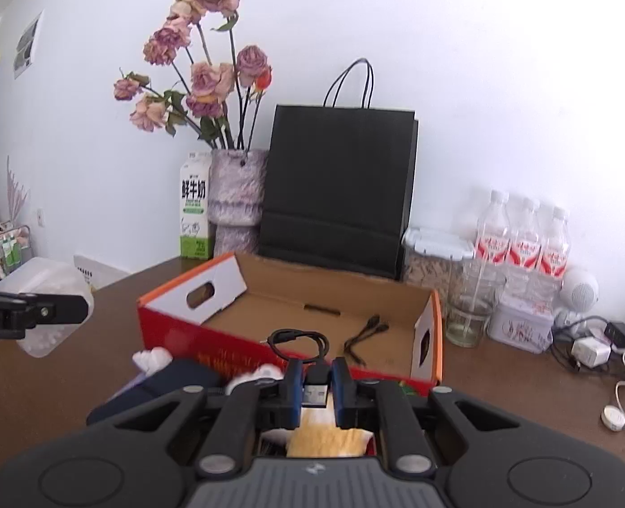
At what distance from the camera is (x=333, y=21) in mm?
573

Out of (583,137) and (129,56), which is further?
(129,56)

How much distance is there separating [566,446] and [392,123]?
50.1 cm

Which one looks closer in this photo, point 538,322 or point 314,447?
point 314,447

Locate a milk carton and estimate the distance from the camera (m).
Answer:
(195, 214), 0.693 m

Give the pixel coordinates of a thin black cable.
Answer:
(367, 333)

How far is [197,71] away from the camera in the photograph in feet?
1.55

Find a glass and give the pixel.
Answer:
(468, 318)

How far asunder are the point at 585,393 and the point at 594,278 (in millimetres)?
232

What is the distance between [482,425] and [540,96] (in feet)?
2.10

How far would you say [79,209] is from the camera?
3.471ft

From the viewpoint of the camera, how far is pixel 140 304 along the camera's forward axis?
343mm

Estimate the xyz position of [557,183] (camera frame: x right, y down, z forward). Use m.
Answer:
(0.447, -0.142, 0.483)

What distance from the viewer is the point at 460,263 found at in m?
0.48

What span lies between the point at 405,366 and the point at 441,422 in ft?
1.13

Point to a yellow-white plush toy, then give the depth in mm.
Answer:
(325, 439), 205 mm

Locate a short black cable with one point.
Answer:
(300,340)

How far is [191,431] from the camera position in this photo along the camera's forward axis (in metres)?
0.07

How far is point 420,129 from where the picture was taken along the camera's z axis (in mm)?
568

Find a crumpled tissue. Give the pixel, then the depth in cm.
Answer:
(152, 358), 32.1 cm

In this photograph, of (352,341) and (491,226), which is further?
(491,226)

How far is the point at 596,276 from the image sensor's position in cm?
47.8

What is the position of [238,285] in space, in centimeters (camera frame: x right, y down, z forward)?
(-12.2, 5.1, 53.8)
